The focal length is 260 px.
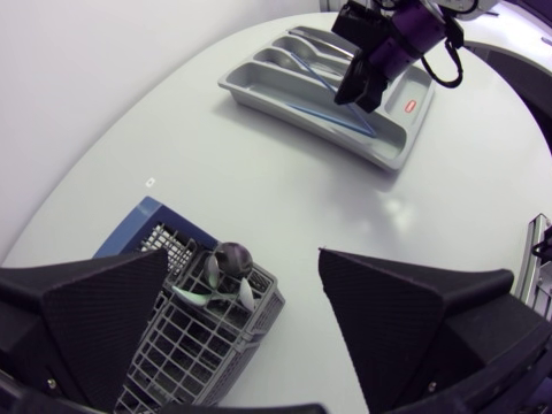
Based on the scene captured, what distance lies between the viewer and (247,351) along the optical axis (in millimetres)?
235

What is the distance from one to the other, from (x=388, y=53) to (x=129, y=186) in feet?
1.525

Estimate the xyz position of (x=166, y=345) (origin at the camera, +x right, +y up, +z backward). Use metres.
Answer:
(-0.090, -0.122, -0.187)

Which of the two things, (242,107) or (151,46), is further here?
(151,46)

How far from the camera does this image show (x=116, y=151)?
486 mm

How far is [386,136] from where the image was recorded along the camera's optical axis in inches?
15.42

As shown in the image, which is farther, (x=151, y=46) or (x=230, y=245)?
(x=151, y=46)

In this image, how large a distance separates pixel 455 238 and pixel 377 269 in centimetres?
32.8

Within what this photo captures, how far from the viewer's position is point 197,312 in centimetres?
19.9

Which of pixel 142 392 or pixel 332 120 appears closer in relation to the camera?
pixel 142 392

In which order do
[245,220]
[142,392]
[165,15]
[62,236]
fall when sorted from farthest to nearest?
[165,15] → [62,236] → [245,220] → [142,392]

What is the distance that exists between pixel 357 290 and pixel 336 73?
1.688 ft

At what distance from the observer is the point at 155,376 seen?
0.171 m

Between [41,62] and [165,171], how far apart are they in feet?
1.270

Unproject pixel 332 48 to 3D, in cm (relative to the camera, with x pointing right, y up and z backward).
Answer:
(13.7, 34.5, -49.3)

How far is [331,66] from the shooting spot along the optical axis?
1.611ft

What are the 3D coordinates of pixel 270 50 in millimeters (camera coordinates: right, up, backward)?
(-2, 330, -480)

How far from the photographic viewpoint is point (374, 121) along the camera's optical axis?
389mm

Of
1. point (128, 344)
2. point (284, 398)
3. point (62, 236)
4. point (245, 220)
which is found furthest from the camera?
point (62, 236)

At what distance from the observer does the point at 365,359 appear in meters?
0.073

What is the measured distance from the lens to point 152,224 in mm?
145

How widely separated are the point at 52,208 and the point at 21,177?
0.116 metres

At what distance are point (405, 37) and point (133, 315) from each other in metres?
0.305
